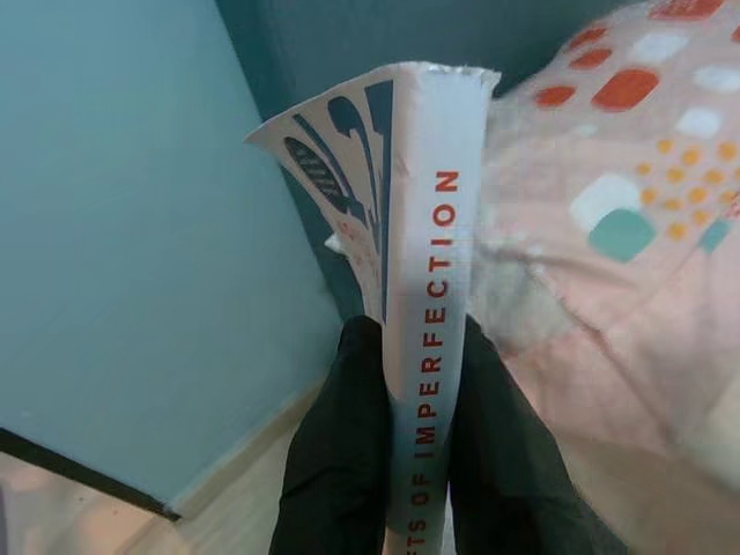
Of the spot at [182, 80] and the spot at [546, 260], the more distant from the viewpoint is the spot at [182, 80].
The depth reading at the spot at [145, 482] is 32.0 in.
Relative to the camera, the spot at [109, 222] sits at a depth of 20.8 in.
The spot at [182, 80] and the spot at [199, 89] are 0.8 in apart.
